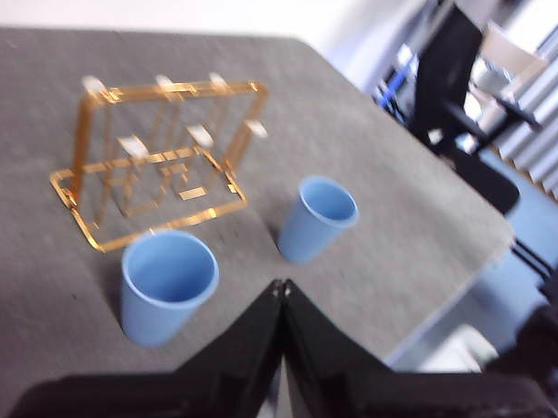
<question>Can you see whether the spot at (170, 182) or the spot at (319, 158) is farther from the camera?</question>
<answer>The spot at (319, 158).</answer>
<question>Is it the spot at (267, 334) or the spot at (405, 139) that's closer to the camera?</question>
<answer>The spot at (267, 334).</answer>
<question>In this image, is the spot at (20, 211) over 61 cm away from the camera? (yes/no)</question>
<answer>No.</answer>
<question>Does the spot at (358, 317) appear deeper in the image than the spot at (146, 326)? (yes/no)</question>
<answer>Yes.</answer>
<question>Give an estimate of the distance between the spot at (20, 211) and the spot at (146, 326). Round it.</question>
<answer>21 cm.</answer>
